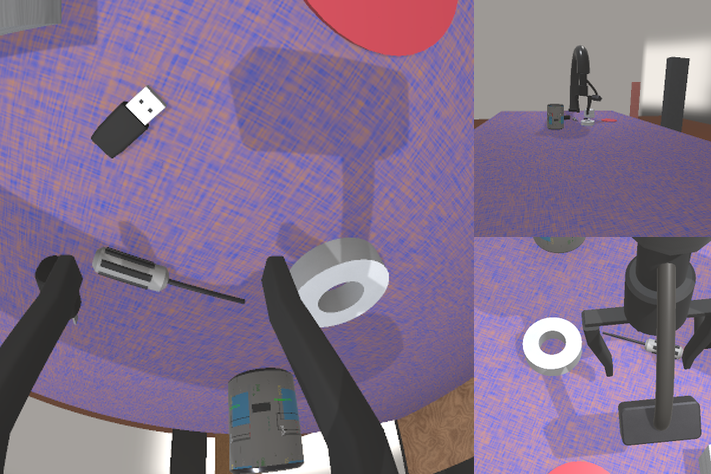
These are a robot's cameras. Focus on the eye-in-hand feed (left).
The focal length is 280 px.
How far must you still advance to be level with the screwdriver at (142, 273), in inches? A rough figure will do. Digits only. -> 1
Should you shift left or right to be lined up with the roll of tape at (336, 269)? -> right
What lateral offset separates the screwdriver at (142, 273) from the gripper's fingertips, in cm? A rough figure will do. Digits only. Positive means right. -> -2
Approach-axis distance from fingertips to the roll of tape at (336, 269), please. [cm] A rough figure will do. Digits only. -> 2
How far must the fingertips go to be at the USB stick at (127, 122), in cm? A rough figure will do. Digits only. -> 6
